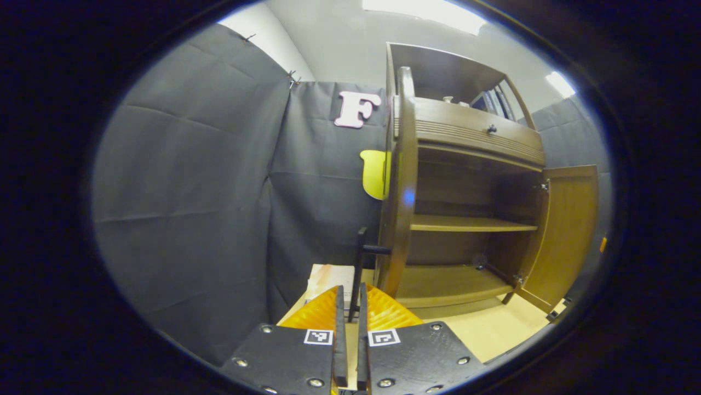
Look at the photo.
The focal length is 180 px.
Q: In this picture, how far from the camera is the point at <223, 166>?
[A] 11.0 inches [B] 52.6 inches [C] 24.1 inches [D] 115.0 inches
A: C
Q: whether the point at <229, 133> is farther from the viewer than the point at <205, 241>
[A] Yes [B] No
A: A
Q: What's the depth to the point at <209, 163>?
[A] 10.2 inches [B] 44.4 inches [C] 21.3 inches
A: C
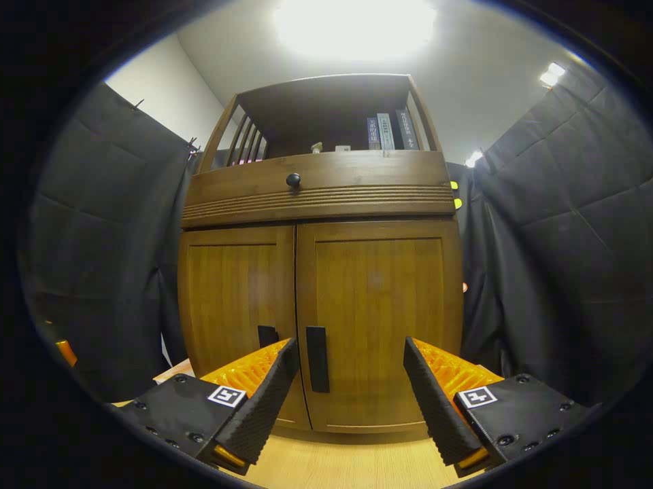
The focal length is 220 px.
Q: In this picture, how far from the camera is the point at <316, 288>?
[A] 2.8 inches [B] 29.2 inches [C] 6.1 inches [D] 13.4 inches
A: D
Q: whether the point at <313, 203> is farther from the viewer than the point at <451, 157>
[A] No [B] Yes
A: A
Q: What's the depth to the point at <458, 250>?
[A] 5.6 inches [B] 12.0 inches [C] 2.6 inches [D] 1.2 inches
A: B
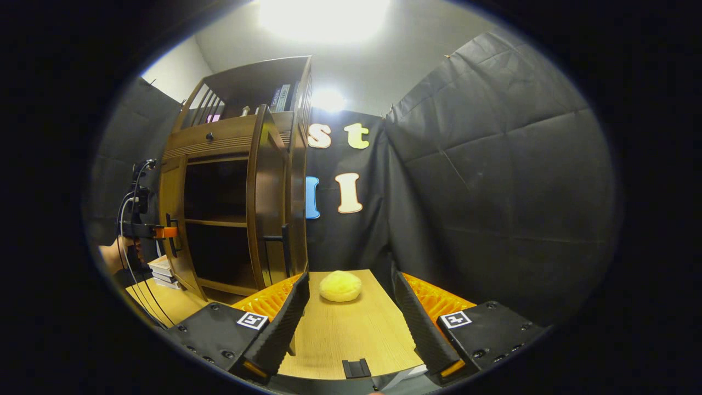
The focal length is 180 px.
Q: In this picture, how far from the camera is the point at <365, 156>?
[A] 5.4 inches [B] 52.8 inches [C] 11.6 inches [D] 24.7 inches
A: B
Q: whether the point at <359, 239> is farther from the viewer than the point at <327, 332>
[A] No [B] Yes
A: B
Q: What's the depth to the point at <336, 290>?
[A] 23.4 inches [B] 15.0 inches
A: A
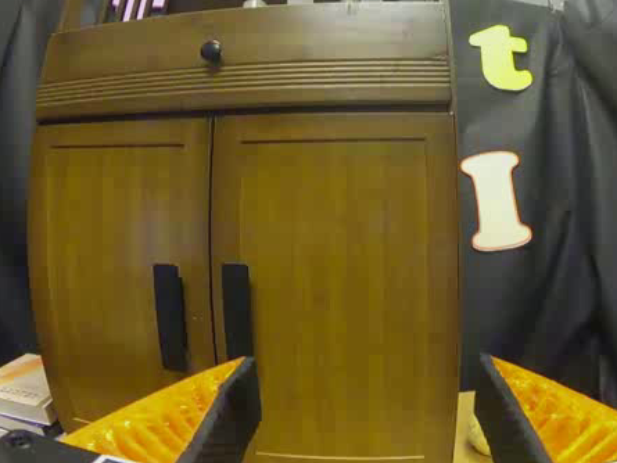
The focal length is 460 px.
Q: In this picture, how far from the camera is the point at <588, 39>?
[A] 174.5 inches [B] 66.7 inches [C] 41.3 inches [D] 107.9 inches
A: C
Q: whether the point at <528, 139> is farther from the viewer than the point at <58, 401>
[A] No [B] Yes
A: B
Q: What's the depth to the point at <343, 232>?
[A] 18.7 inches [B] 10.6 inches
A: A
